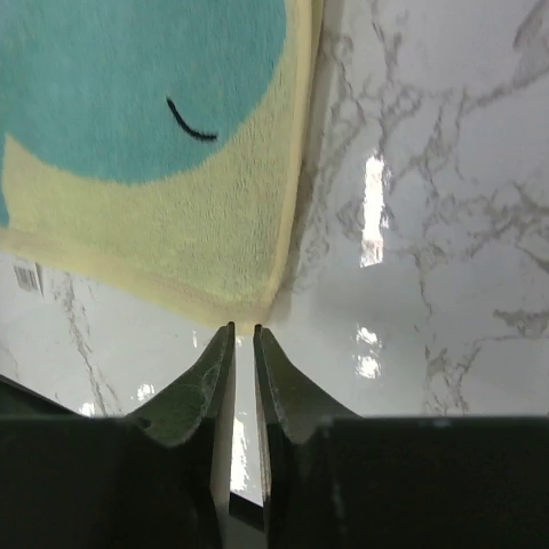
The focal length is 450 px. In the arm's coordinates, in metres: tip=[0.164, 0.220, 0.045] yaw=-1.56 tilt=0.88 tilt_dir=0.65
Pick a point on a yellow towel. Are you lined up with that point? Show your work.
Yellow towel: at (195, 239)
Where the gripper would land if lowered vertically: (298, 312)
Error right in the picture ≈ -0.050 m
Error up in the picture ≈ 0.027 m
Picture right, in the arm's axes = (cos(yaw), sin(yaw)) = (cos(-1.56), sin(-1.56)) = (0.011, -1.000)
Picture up, in the arm's axes = (-sin(yaw), cos(yaw)) = (1.000, 0.011)
Move = error right × picture right + error up × picture up = -0.050 × (0.011, -1.000) + 0.027 × (1.000, 0.011) = (0.026, 0.050) m
New position = tip + move = (0.164, 0.220) + (0.026, 0.050) = (0.190, 0.270) m
Distance to move = √(0.026² + 0.050²) = 0.056 m
Lined up (within 0.02 m)? 0.056 ≥ 0.02, so no
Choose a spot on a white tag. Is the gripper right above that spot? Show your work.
White tag: at (26, 269)
Where the gripper would land if lowered vertically: (298, 312)
Error right in the picture ≈ -0.203 m
Error up in the picture ≈ -0.003 m
Picture right, in the arm's axes = (cos(yaw), sin(yaw)) = (cos(-1.56), sin(-1.56)) = (0.011, -1.000)
Picture up, in the arm's axes = (-sin(yaw), cos(yaw)) = (1.000, 0.011)
Move = error right × picture right + error up × picture up = -0.203 × (0.011, -1.000) + (-0.003) × (1.000, 0.011) = (-0.005, 0.203) m
New position = tip + move = (0.164, 0.220) + (-0.005, 0.203) = (0.159, 0.423) m
Distance to move = √((-0.005)² + 0.203²) = 0.203 m
Lined up (within 0.02 m)? 0.203 ≥ 0.02, so no
